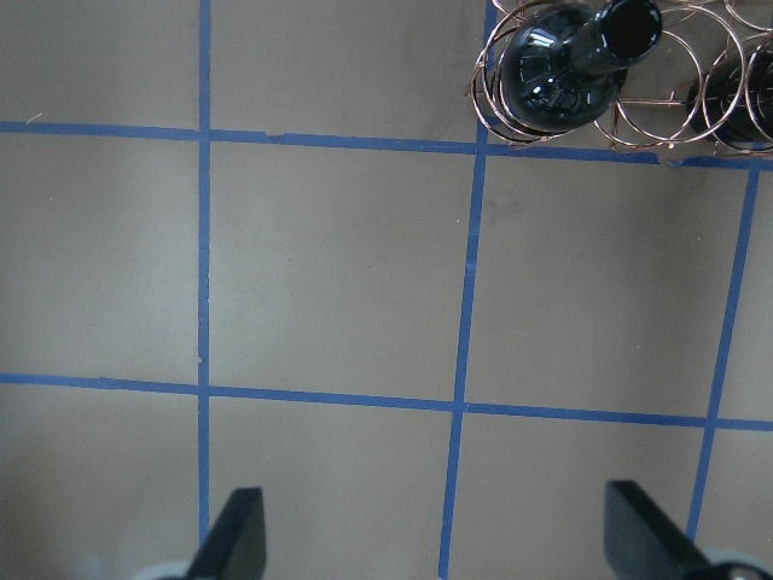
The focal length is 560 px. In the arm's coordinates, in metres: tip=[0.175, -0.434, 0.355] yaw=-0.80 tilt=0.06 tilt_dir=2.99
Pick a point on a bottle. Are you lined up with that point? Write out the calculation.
Bottle: pixel (564, 61)
Going straight down, the gripper lands at: (421, 303)
Offset right in the picture ≈ 0.073 m
Offset up in the picture ≈ 0.157 m
Picture right, in the arm's axes = (cos(yaw), sin(yaw)) = (cos(-0.80), sin(-0.80)) = (0.697, -0.717)
Picture up, in the arm's axes = (-sin(yaw), cos(yaw)) = (0.717, 0.697)
Move = offset right · picture right + offset up · picture up = 0.073 · (0.697, -0.717) + 0.157 · (0.717, 0.697) = (0.163, 0.057) m
Goal = tip + move = (0.175, -0.434) + (0.163, 0.057) = (0.338, -0.377) m
Distance to move = √(0.163² + 0.057²) = 0.173 m
Lined up (within 0.02 m)? 0.173 ≥ 0.02, so no
